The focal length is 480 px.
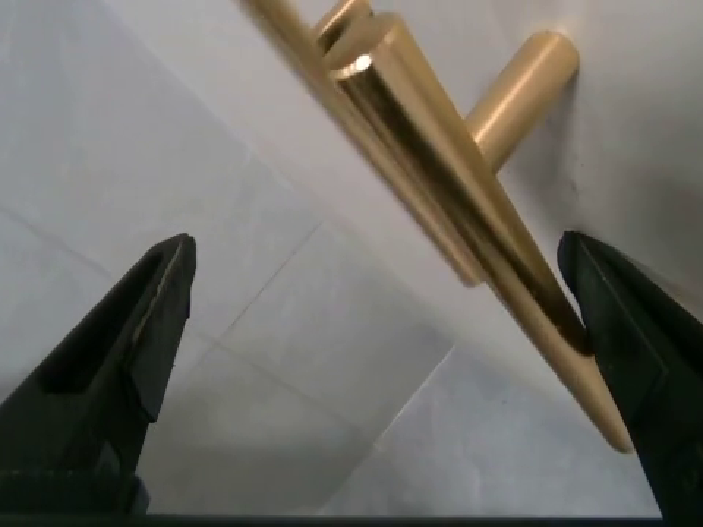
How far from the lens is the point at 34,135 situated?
1.393 feet

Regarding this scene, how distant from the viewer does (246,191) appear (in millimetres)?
533

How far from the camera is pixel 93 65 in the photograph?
42.4 centimetres

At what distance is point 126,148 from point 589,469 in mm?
689

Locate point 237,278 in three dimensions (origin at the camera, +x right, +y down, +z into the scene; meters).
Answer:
(-0.135, 0.019, 0.572)

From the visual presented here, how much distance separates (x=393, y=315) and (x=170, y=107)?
40.9 cm

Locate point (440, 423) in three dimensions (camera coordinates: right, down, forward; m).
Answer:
(0.152, 0.276, 0.826)

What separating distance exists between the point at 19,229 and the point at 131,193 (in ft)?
0.34

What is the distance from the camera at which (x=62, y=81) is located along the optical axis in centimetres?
41.8

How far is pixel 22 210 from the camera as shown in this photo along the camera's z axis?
0.44m

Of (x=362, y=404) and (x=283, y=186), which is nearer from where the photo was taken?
(x=283, y=186)

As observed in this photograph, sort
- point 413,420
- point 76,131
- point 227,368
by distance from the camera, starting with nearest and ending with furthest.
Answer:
point 76,131 < point 227,368 < point 413,420

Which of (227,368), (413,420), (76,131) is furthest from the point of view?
(413,420)

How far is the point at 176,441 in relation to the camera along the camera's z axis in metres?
0.64

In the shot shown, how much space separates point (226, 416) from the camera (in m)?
0.65

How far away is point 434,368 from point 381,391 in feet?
0.32

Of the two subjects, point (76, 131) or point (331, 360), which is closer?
point (76, 131)

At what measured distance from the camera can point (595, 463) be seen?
64.5cm

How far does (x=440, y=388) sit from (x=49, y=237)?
0.62 m

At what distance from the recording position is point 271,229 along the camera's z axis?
0.57 metres

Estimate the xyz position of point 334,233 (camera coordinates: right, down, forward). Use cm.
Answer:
(-2.1, -3.8, 60.8)
